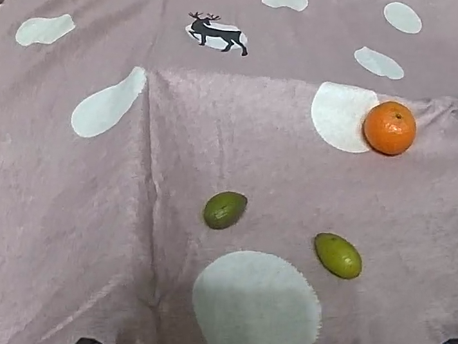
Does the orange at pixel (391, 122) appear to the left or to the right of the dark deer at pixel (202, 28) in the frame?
right

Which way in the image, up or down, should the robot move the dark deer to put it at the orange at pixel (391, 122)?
down

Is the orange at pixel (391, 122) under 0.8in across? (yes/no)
no

